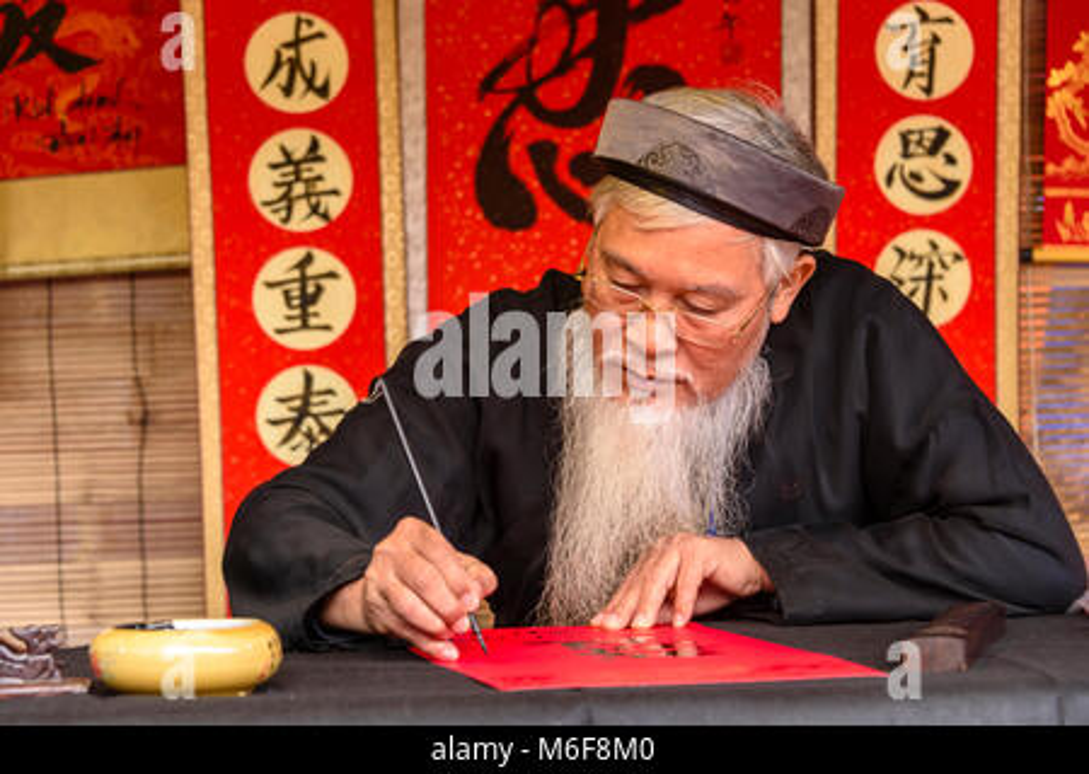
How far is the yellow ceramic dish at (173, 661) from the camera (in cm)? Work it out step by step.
Edge pixels: (89, 660), (282, 655)
True size ≈ 18.8 cm
Size in the image = √((282 − 89)² + (660 − 655)²) = 193 px
Focal length ≈ 1350 px
Distance from the camera = focal length × true size / size in the image = 1350 × 18.8 / 193 = 131.5 cm
